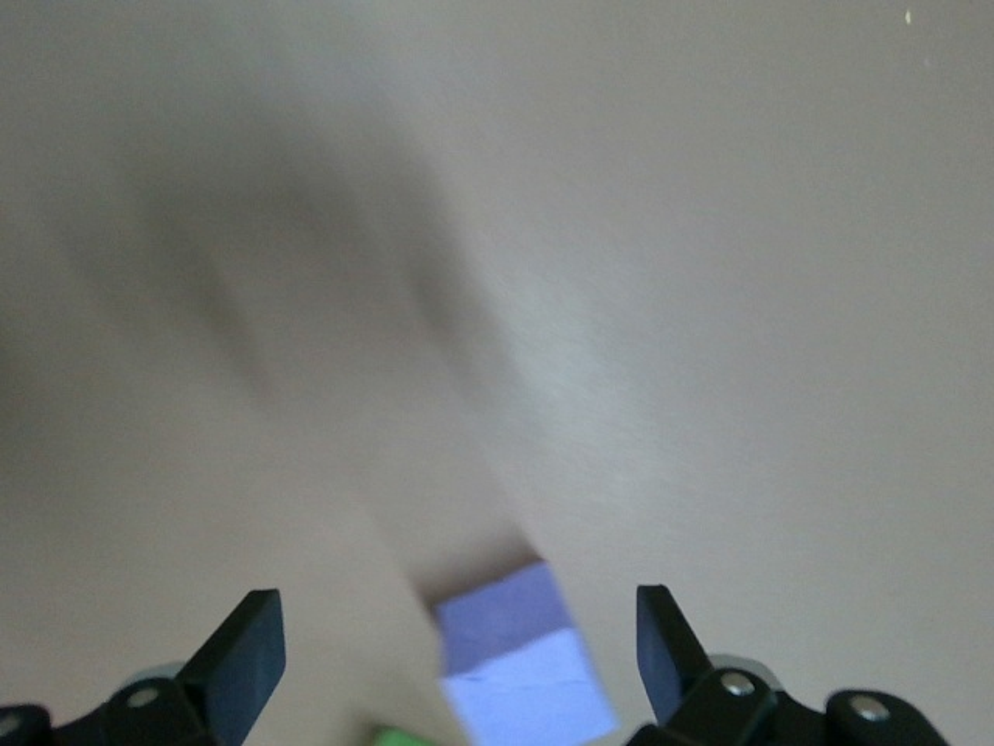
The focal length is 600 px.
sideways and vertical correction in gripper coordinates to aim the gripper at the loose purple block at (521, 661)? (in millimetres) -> Right 20 mm, then down 72 mm
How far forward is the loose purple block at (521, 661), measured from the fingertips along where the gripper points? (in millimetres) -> 83 mm
